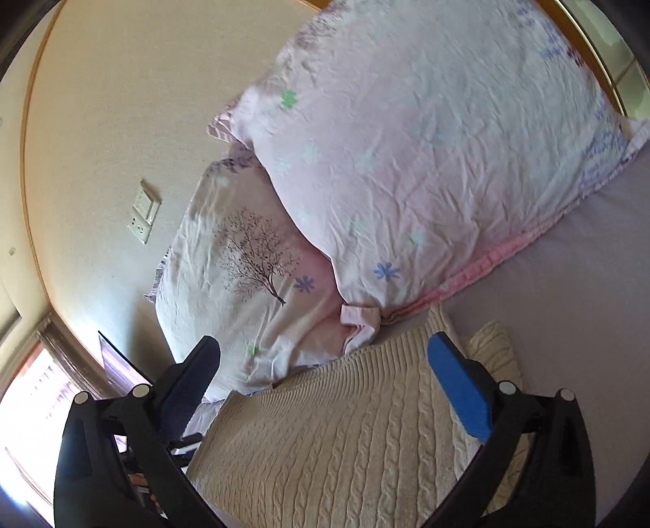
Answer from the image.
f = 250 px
Q: Tell me the distance from the viewpoint to the white switch plate seen at (143, 212). Report lengths in inches. Reply in plain English.
A: The photo places the white switch plate seen at (143, 212) at a depth of 20.6 inches.
Q: i need the depth for the printed bare tree seen at (244, 264)
Report lengths in inches. Reply in plain English.
A: Looking through the camera, the printed bare tree seen at (244, 264) is about 13.5 inches away.
